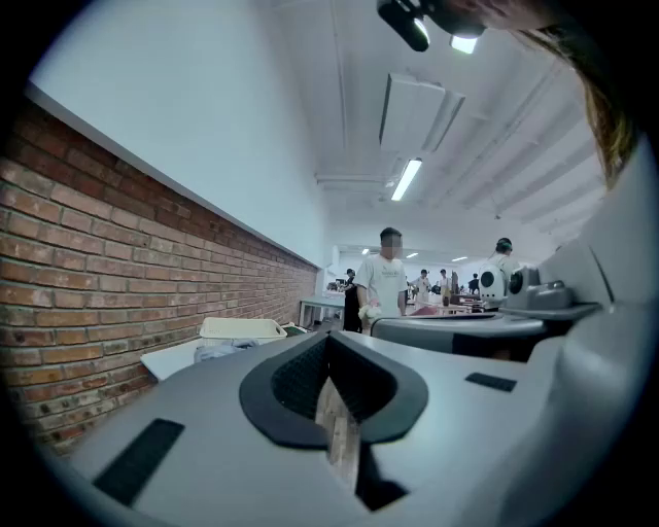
Query: I need to know if the basket located at 242,328 is closer than 1000 mm to the camera. Answer "NOT_FOUND" if you can't see it.
Result: Yes.
Query: Give a pixel on any garment, and its distance along the optical axis in millimeters. Answer "NOT_FOUND" if you can't see it.
Result: 218,351, 390 mm
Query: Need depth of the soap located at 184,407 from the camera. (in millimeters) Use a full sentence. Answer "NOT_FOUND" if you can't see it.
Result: NOT_FOUND
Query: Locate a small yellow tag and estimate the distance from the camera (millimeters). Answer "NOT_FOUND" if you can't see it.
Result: NOT_FOUND
